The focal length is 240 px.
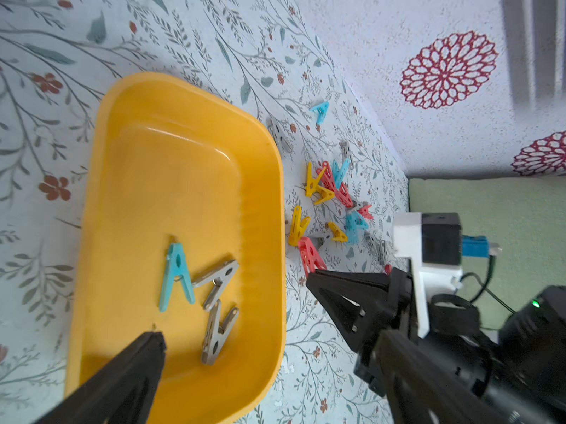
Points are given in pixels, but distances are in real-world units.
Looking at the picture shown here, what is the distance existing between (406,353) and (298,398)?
0.304 metres

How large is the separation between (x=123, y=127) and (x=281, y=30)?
0.336 m

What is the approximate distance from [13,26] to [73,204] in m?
0.128

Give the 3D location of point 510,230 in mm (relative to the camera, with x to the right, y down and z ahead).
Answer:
(561, 42, 603)

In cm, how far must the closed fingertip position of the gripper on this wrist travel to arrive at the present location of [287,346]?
25.3

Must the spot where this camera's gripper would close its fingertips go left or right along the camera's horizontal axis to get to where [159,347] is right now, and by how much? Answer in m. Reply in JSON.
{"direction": "left", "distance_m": 0.044}

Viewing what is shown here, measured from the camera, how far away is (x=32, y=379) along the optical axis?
0.152m

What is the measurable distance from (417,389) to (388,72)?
624mm

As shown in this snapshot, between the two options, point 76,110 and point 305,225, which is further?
point 305,225

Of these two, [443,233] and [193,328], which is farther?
[193,328]

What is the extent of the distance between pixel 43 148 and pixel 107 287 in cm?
10.7

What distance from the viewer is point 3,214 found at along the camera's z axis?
0.151 m

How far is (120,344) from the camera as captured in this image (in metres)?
0.178

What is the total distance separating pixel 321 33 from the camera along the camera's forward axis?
51.0 cm

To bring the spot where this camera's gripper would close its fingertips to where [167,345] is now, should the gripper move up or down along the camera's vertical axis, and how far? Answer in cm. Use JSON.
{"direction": "down", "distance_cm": 6.0}

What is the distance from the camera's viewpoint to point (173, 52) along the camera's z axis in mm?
255

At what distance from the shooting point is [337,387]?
0.387 m

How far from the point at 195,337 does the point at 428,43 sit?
631 millimetres

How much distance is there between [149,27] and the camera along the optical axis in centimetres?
23.8

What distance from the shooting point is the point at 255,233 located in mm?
273

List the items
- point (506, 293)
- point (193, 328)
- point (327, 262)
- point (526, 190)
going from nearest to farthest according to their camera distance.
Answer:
point (193, 328) < point (327, 262) < point (506, 293) < point (526, 190)

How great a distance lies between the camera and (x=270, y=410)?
28.7cm

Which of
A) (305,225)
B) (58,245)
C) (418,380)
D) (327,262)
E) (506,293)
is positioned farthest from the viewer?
(506,293)

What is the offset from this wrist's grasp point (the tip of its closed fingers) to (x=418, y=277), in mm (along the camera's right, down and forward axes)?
(108, -2, 93)

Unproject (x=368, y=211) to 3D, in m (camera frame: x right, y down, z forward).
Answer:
(0.195, -0.001, 0.551)

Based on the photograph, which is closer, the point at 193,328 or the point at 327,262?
the point at 193,328

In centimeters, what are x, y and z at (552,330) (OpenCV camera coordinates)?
(18.3, 7.6, 16.8)
